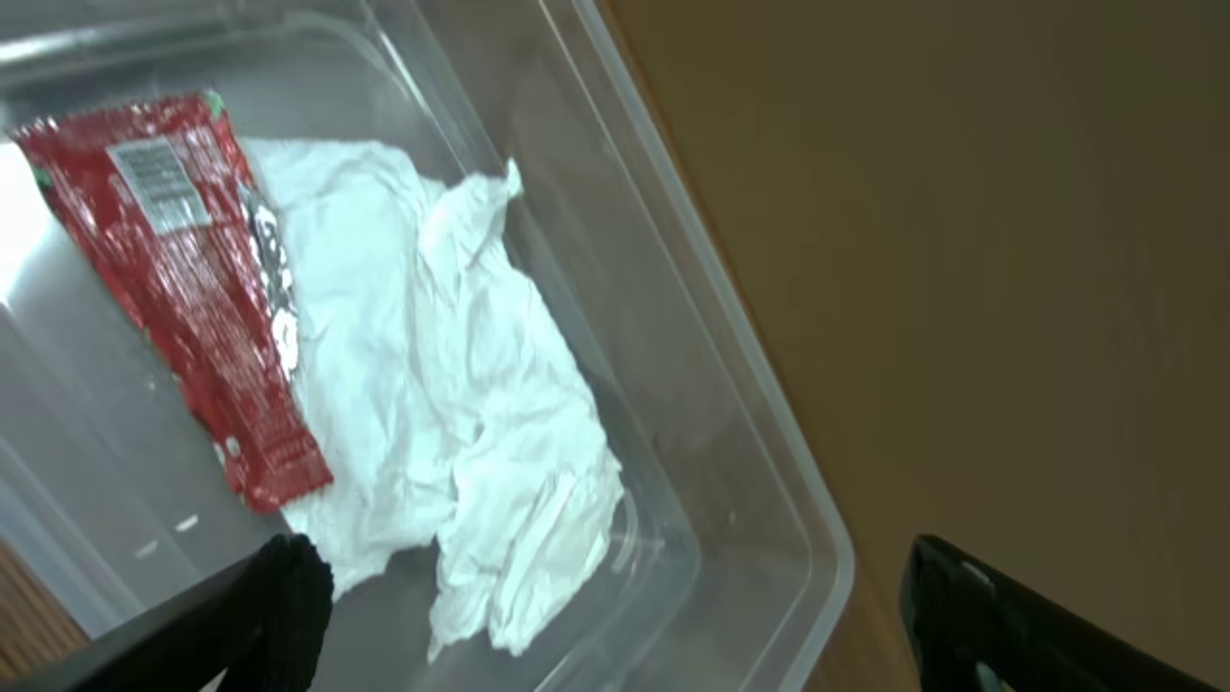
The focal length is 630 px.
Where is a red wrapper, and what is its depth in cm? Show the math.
Position in the image: (143, 172)
Opposite edges: (112, 111), (313, 489)
Size in pixels = sqrt((313 - 112)**2 + (489 - 111)**2) = 428 px
Real size ~ 13.6 cm
Depth = focal length * real size / size in pixels = 630 * 13.6 / 428 = 20.0 cm
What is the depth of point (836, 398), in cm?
37.4
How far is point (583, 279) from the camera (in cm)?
27.2
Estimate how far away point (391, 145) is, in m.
0.252
